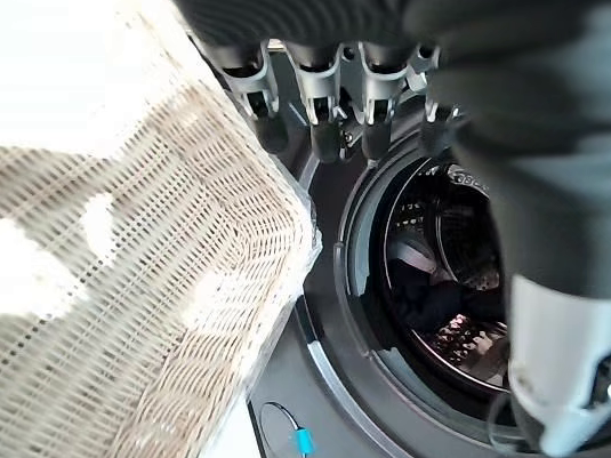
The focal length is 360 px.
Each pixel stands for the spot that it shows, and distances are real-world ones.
* **d(the spot at pixel (x=403, y=416), the spot at pixel (x=214, y=112)):** 399 mm
* **estimated depth of the spot at pixel (x=239, y=127):** 289 mm
* **which farther the spot at pixel (x=235, y=209) or the spot at pixel (x=214, y=112):** the spot at pixel (x=235, y=209)
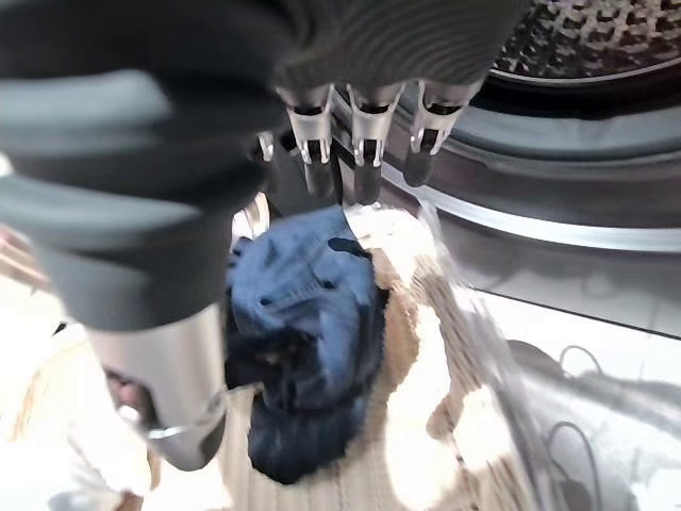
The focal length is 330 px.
* **d(the spot at pixel (x=304, y=117), the spot at pixel (x=561, y=153)):** 259 mm
* **estimated depth of the spot at pixel (x=561, y=153):** 286 mm
* **which farther the spot at pixel (x=169, y=307) or the spot at pixel (x=631, y=171):** the spot at pixel (x=631, y=171)
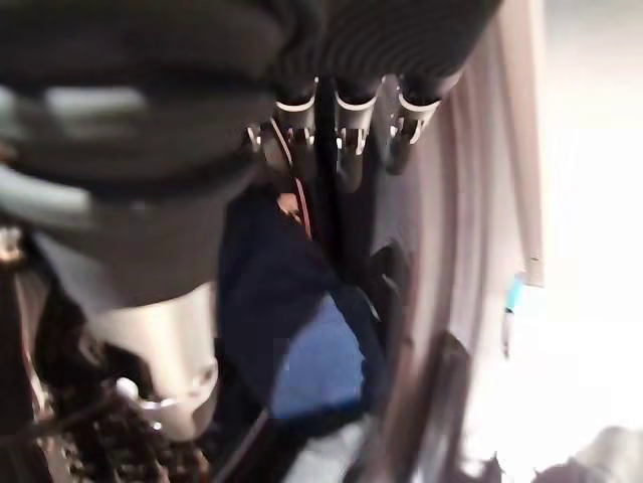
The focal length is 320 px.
* **d(the spot at pixel (x=290, y=115), the spot at pixel (x=185, y=233)):** 64 mm
* **estimated depth of the spot at pixel (x=290, y=115):** 115 mm
* **which farther the spot at pixel (x=391, y=455) or the spot at pixel (x=185, y=233):** the spot at pixel (x=391, y=455)
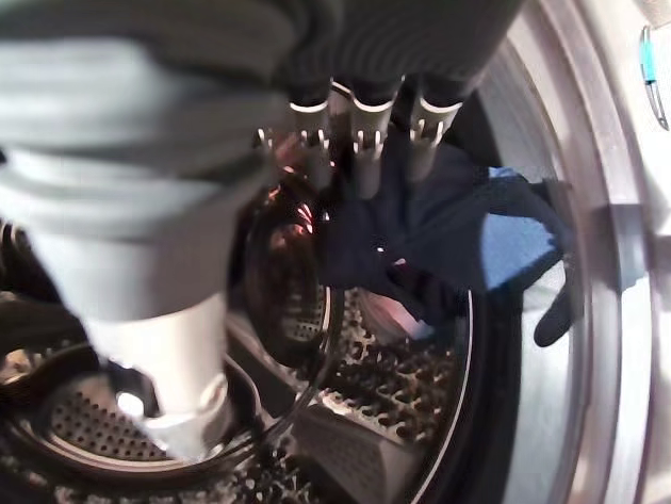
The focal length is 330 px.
* **d(the spot at pixel (x=153, y=373), the spot at pixel (x=186, y=380)):** 8 mm
* **estimated depth of the spot at pixel (x=186, y=380):** 83 mm
* **which farther the spot at pixel (x=411, y=29) or the spot at pixel (x=193, y=405):** the spot at pixel (x=193, y=405)
